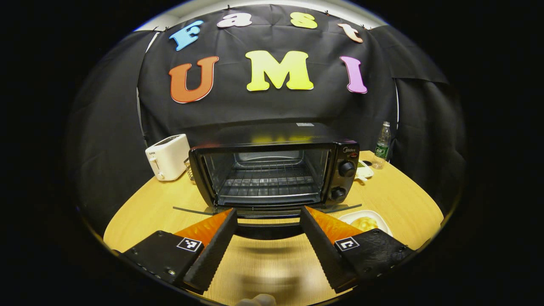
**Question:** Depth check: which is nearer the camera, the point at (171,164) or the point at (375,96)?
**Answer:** point at (171,164)

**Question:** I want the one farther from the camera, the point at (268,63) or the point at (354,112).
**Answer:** point at (354,112)

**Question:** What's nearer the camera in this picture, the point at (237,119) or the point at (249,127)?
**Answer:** point at (249,127)

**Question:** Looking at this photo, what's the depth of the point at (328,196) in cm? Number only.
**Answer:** 25.8

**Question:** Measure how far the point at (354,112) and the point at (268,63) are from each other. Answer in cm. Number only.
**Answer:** 52.3

